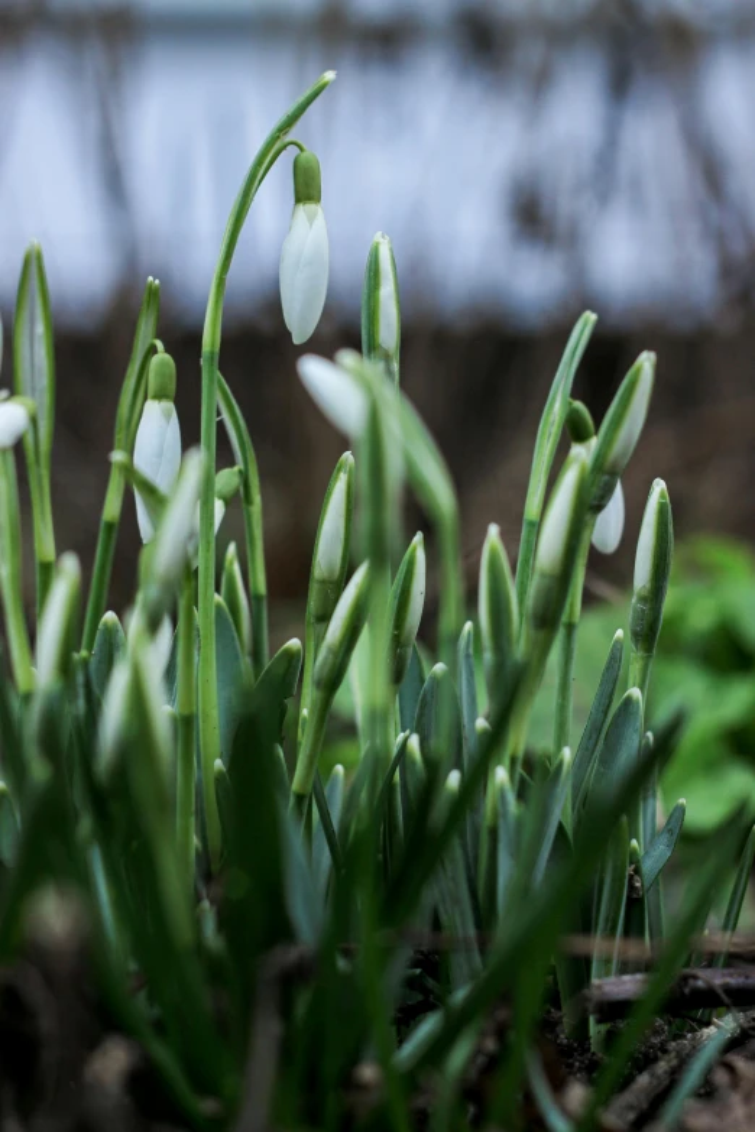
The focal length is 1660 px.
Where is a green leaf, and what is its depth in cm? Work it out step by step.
Pixel: (36, 350)
Opposite edges: (31, 246), (42, 466)
Size in the image = sqrt((42 - 31)**2 + (466 - 246)**2) = 220 px
True size ~ 3.3 cm
Depth = focal length * true size / size in the image = 1660 * 3.3 / 220 = 24.9 cm
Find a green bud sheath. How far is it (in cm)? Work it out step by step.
Pixel: (651, 570)
Opposite edges: (642, 655), (661, 480)
Size in the image = sqrt((661 - 642)**2 + (655 - 480)**2) = 176 px
True size ~ 2.6 cm
Depth = focal length * true size / size in the image = 1660 * 2.6 / 176 = 24.5 cm
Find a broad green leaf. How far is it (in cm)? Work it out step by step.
Pixel: (663, 846)
Opposite edges: (645, 891), (684, 801)
Size in the image = sqrt((684 - 645)**2 + (891 - 801)**2) = 98 px
True size ~ 1.4 cm
Depth = focal length * true size / size in the image = 1660 * 1.4 / 98 = 23.7 cm
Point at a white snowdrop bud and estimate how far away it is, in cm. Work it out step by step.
Pixel: (304, 253)
Opposite edges: (298, 344), (308, 151)
Size in the image = sqrt((308 - 298)**2 + (344 - 151)**2) = 193 px
True size ~ 2.9 cm
Depth = focal length * true size / size in the image = 1660 * 2.9 / 193 = 24.9 cm
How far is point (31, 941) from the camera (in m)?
0.190
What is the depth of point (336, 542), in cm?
24.3
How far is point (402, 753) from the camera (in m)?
0.234
